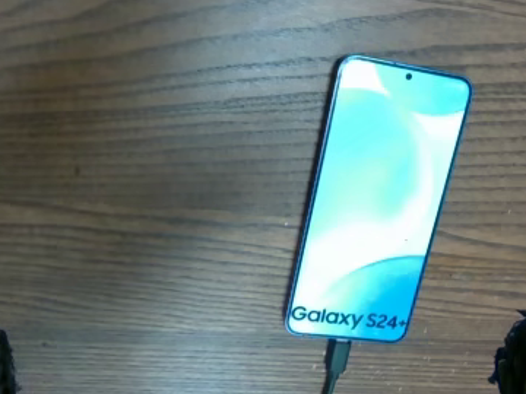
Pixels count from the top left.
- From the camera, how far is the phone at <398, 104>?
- 0.247 metres.
